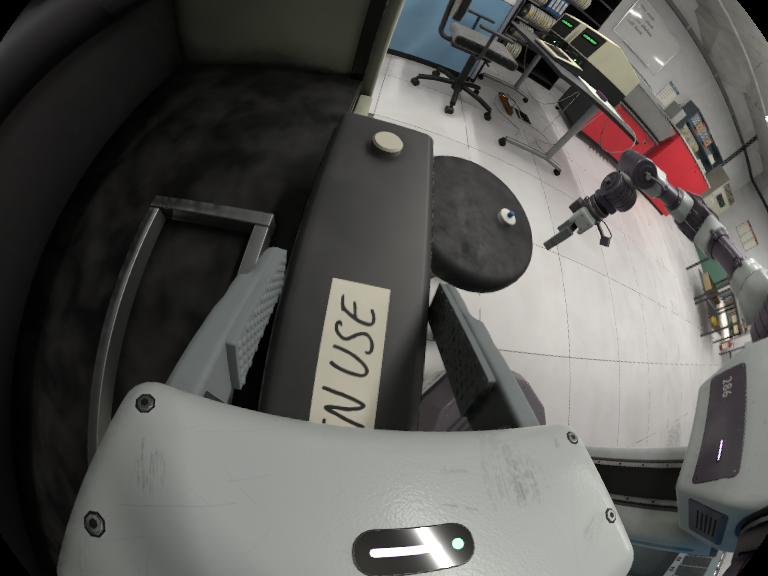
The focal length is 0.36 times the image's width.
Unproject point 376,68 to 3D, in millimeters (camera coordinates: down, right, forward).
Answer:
(-297, -10, 289)

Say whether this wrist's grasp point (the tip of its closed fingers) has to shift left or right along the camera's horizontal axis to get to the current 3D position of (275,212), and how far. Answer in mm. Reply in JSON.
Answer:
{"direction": "left", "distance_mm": 77}

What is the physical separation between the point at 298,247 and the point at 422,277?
0.069 meters

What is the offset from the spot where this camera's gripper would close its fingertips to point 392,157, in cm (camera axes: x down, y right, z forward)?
(-8.6, 1.8, 3.0)

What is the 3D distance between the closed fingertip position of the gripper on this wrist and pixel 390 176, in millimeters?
74

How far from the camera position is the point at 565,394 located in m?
1.098

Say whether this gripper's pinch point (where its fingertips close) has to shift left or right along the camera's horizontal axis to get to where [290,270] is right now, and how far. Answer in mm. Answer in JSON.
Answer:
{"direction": "left", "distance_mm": 35}

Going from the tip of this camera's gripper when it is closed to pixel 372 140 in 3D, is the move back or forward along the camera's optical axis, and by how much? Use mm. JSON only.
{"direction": "forward", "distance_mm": 23}

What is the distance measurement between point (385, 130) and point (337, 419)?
0.194m

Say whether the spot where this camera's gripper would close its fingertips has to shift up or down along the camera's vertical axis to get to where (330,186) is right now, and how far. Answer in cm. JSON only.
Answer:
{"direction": "up", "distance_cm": 5.7}

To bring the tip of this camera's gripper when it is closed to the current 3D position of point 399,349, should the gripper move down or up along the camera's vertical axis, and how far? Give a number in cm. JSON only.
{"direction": "down", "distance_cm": 3.4}

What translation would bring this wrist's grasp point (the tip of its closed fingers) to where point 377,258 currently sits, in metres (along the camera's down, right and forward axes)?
(-0.012, 0.009, 0.000)

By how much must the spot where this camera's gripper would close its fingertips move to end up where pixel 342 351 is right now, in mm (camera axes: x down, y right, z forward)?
(33, -7, -21)

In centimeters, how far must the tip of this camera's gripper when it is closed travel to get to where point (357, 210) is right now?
4.1

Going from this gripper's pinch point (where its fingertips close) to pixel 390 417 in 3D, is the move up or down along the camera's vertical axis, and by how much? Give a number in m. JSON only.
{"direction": "down", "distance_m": 0.065}

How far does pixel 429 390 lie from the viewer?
76.3cm

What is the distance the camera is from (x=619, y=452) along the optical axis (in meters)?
0.370

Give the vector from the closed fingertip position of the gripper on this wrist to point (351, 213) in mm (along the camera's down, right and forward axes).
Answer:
(-38, -6, 6)

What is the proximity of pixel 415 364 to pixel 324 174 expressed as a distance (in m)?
0.123

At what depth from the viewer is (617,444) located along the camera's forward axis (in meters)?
1.098
